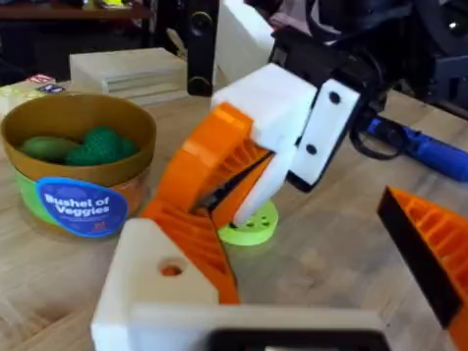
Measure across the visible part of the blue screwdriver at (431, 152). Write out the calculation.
Physical span ≈ 4.1 cm
Endpoints: (426, 164), (437, 141)
Span in the image = √((437 − 426)² + (164 − 141)²) = 25 px
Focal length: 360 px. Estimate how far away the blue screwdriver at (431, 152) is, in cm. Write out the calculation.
Distance from the camera = focal length × physical span ÷ span in the image = 360 × 4.1 ÷ 25 = 59.0 cm
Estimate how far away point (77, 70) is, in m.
0.61
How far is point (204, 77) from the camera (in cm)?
34.1
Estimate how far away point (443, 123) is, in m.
0.80
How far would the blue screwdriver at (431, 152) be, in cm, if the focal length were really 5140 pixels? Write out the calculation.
Distance from the camera = focal length × physical span ÷ span in the image = 5140 × 4.1 ÷ 25 = 843.0 cm
